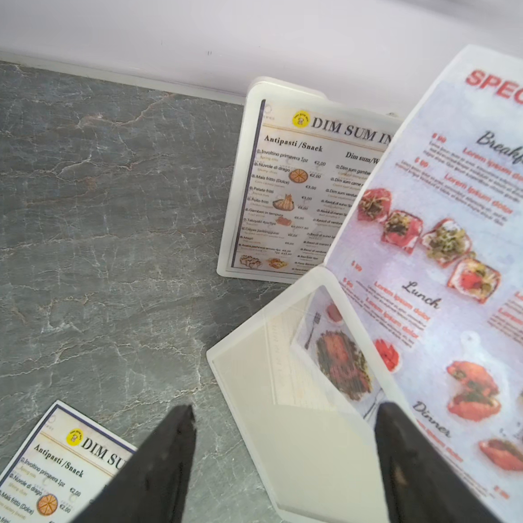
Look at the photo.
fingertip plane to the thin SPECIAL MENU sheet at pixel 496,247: 2.3 in
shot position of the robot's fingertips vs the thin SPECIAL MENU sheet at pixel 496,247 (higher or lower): lower
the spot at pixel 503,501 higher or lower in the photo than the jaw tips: lower
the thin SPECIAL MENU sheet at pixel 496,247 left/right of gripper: right
